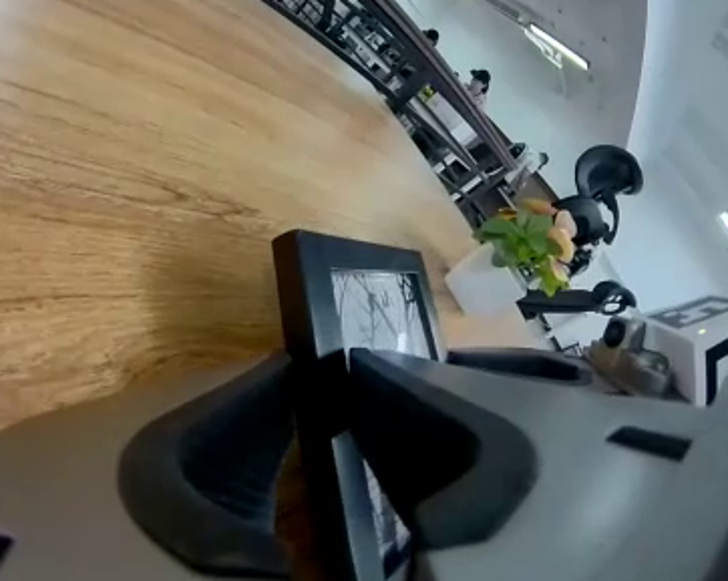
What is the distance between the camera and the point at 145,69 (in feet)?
0.430

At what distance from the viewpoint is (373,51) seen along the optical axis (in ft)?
8.594

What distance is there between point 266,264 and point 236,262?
18 mm

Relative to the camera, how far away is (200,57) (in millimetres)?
183

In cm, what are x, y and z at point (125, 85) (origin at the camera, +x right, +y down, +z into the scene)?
(-13.9, -11.3, 11.5)

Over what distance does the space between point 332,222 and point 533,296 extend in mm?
1465

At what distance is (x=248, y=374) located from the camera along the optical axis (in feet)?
0.299

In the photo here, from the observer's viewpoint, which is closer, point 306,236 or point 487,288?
point 306,236

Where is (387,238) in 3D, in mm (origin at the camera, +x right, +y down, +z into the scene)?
(22, -49, 286)

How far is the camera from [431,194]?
1.727 feet

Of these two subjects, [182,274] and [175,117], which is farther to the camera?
[175,117]

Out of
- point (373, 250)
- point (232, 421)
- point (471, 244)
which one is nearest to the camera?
point (232, 421)

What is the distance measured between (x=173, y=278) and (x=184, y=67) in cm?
18.1

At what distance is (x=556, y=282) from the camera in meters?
0.287

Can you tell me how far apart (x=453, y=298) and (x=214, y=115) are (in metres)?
0.293

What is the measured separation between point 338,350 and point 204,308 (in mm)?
57

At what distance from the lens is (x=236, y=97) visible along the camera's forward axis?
19.9 centimetres

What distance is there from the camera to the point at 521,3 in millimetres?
3268

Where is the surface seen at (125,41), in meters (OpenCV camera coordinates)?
(-0.165, -0.166, 0.122)

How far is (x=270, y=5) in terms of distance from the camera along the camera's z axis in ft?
1.702

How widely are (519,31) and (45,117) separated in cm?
614.6

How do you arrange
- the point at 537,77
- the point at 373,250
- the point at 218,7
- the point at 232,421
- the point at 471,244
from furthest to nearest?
the point at 537,77 → the point at 471,244 → the point at 218,7 → the point at 373,250 → the point at 232,421
